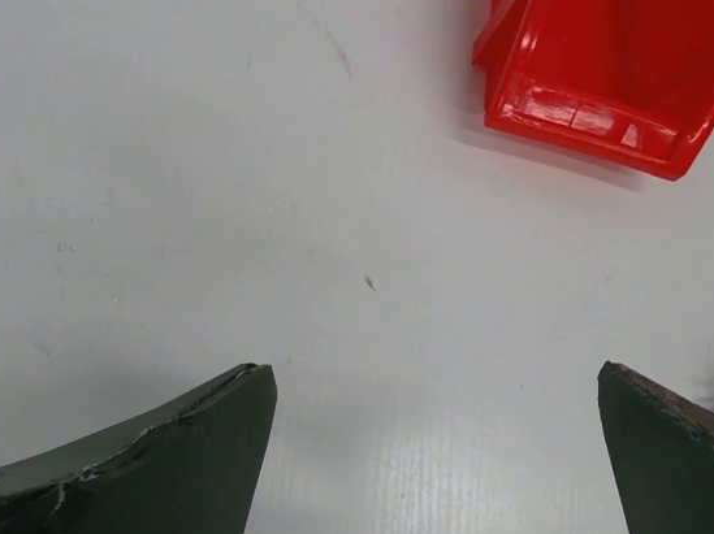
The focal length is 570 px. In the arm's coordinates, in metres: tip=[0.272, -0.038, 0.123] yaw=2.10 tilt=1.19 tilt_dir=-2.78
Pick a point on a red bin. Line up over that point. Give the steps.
Red bin: pixel (617, 64)
Going straight down, the gripper lands at: (335, 412)
Error right in the picture ≈ 0.162 m
Error up in the picture ≈ 0.218 m
Picture right, in the arm's axes = (cos(yaw), sin(yaw)) = (cos(2.10), sin(2.10)) = (-0.505, 0.863)
Picture up, in the arm's axes = (-sin(yaw), cos(yaw)) = (-0.863, -0.505)
Move = error right * picture right + error up * picture up = 0.162 * (-0.505, 0.863) + 0.218 * (-0.863, -0.505) = (-0.270, 0.030) m
Goal = tip + move = (0.272, -0.038) + (-0.270, 0.030) = (0.002, -0.008) m
Distance to move = sqrt((-0.270)^2 + 0.030^2) = 0.272 m
Lined up before moving (within 0.02 m)? 0.272 >= 0.02, so no
